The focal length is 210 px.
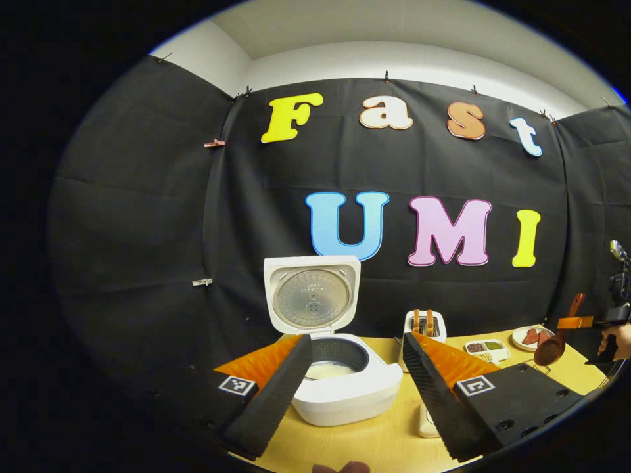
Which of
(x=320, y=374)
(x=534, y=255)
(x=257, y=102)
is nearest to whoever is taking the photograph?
(x=320, y=374)

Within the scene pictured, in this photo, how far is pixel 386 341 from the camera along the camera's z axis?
27.71 inches

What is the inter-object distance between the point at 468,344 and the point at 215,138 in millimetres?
1537

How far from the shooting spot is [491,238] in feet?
2.093

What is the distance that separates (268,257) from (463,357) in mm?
848

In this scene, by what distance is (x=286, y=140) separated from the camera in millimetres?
875

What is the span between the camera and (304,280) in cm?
50.1

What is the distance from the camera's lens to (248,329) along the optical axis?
3.050 feet

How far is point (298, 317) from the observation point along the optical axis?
1.741 feet

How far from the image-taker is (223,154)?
0.930 m

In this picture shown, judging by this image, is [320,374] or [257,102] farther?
[257,102]

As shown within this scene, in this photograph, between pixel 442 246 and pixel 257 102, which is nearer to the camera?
pixel 442 246

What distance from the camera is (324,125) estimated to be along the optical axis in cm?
83.4

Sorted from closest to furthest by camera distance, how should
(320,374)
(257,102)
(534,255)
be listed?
(320,374)
(534,255)
(257,102)

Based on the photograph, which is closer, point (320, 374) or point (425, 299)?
point (320, 374)

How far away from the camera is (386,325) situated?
0.786 m

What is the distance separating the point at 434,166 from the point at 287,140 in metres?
0.657

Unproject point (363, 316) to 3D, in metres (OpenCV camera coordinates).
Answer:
(0.191, 0.386, 0.816)

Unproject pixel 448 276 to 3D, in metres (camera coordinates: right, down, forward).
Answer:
(0.525, 0.183, 0.704)

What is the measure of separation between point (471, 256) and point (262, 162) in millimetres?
1025

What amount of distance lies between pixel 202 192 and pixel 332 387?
98.0 cm

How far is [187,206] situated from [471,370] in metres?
1.020

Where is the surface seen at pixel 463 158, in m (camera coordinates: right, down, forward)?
(0.606, -0.387, 0.668)
